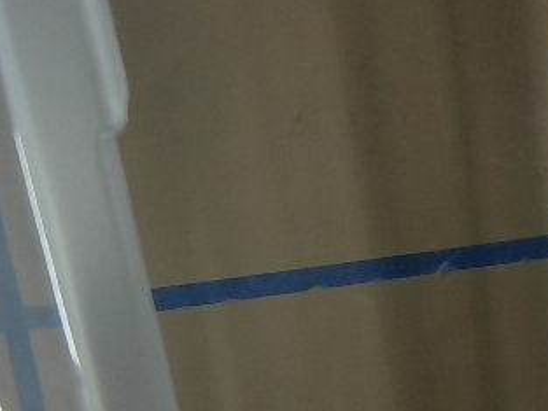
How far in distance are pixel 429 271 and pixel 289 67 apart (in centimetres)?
10.1

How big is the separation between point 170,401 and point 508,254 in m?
0.153

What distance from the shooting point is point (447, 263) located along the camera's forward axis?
0.330 meters

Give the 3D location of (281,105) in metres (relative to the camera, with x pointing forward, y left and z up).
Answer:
(0.312, -0.003, 0.039)

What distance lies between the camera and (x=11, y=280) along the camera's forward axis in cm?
32.6

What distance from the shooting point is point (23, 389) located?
33.9 cm

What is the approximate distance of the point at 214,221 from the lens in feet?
1.059

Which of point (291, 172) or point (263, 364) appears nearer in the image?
point (291, 172)

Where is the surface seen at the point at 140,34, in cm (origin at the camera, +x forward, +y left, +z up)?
(30.3, 5.0, 6.4)

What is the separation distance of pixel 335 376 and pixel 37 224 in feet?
0.447

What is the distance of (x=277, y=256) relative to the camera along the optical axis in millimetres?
327

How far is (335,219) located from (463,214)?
2.04 inches

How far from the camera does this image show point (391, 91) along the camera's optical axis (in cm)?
31.1

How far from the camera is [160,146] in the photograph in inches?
12.38

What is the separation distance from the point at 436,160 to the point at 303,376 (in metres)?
0.106

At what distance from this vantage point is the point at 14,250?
1.061 feet

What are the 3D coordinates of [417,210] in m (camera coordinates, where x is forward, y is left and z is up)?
(0.324, -0.058, -0.002)

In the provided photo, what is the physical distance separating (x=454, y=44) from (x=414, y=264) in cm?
9.0

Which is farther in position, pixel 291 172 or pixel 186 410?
pixel 186 410

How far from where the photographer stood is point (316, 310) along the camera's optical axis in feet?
1.096
